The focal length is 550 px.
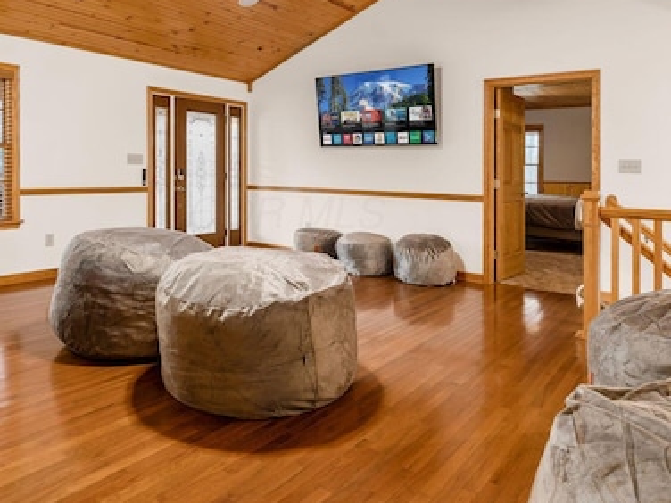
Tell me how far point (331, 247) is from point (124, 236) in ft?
11.7

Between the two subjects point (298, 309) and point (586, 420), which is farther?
point (298, 309)

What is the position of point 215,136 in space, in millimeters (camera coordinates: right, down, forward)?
(-1666, -1587, 7375)

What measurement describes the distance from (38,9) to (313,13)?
2992 mm

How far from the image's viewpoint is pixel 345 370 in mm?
2903

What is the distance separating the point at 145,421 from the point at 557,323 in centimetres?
330

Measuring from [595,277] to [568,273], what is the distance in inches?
126

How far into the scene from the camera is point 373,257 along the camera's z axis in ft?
20.5

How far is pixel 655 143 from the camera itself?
5.16m

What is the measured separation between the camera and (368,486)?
7.17ft

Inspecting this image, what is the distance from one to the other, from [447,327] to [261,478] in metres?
2.49

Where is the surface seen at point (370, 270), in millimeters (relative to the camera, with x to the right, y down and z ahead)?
(362, 195, 6251)

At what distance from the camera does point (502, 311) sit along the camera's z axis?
4.96 m

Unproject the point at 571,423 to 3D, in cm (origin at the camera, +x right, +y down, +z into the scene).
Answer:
(45, 33, 115)

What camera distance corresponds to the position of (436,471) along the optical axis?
7.61 ft

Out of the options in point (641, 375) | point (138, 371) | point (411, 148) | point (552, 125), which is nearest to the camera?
point (641, 375)

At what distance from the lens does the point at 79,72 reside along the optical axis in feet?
18.5

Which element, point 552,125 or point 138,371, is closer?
point 138,371

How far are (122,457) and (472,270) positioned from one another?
15.0 feet

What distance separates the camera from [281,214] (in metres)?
7.67

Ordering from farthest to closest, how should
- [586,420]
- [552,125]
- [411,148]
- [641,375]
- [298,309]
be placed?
[552,125]
[411,148]
[298,309]
[641,375]
[586,420]

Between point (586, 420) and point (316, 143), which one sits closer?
point (586, 420)

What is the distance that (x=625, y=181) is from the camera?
5331 mm
